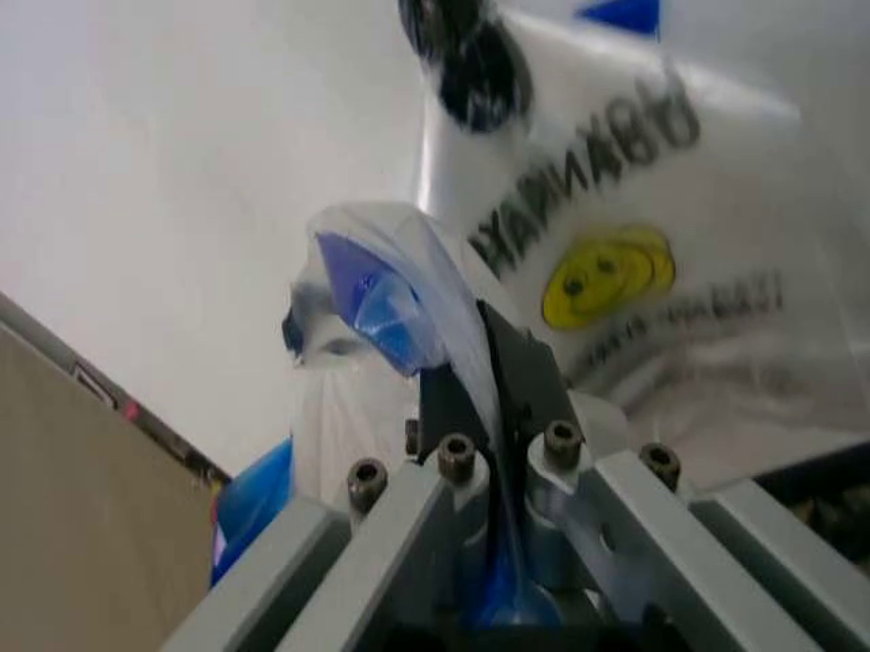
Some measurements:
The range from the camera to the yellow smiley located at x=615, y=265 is 38.6 cm.
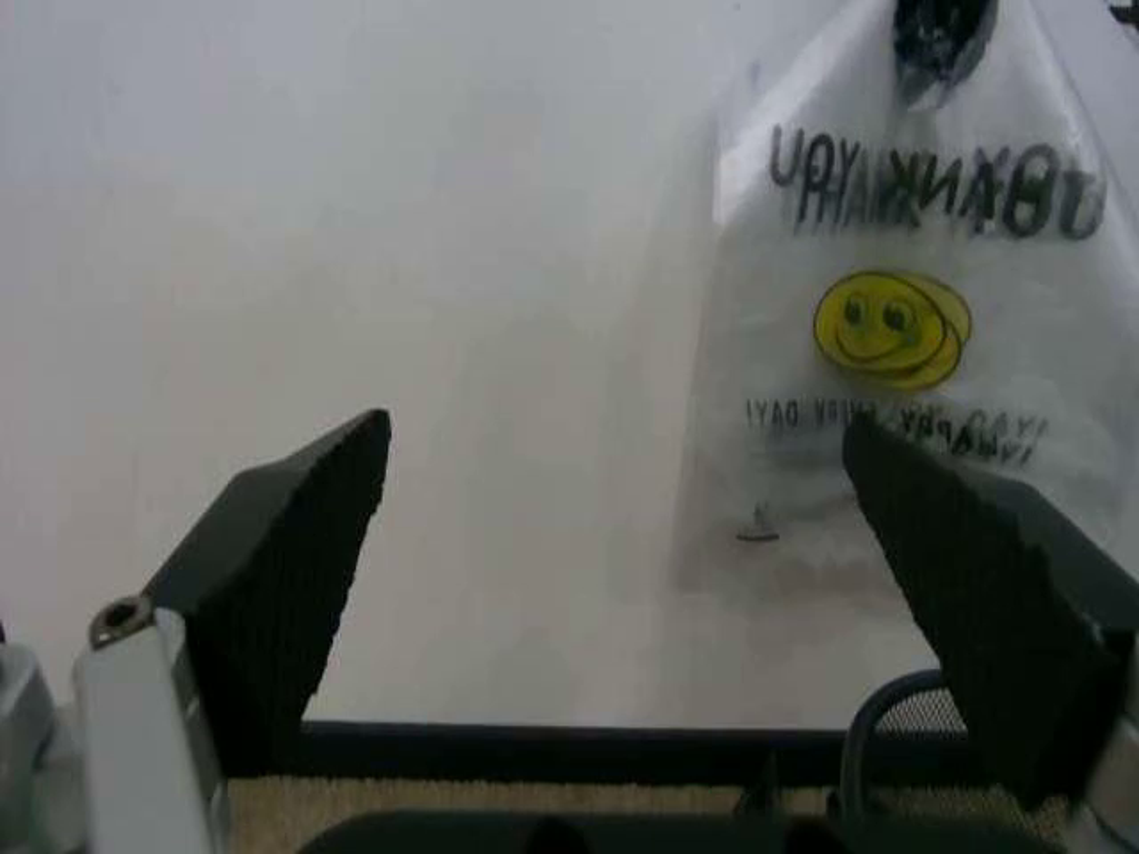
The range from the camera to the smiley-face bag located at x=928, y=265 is 44.6 cm.
